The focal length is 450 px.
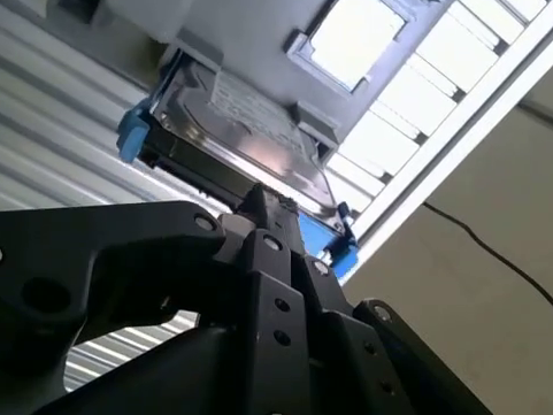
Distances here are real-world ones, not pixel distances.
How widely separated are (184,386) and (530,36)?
350 millimetres

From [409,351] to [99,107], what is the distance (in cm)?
29.7

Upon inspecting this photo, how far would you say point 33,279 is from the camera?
6.8 centimetres

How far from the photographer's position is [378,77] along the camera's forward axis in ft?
1.059

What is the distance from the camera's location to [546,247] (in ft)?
4.629

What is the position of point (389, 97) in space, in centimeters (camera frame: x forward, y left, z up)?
(33.9, -8.2, 8.0)

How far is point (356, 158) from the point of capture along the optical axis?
1.187ft

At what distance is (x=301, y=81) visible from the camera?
1.051ft

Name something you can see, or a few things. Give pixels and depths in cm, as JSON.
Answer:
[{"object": "disk", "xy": [242, 139], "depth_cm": 21.1}]

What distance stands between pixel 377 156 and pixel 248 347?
1.003 feet

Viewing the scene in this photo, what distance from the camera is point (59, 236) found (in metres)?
0.079

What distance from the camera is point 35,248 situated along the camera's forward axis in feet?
0.240

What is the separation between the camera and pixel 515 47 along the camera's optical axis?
32.8cm

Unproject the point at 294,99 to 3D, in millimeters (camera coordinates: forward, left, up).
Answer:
(326, -13, 76)

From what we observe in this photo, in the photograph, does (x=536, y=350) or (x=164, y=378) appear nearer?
(x=164, y=378)

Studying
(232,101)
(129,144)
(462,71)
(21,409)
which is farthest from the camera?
(462,71)

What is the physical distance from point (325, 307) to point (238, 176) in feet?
0.332

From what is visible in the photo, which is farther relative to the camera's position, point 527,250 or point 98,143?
point 527,250
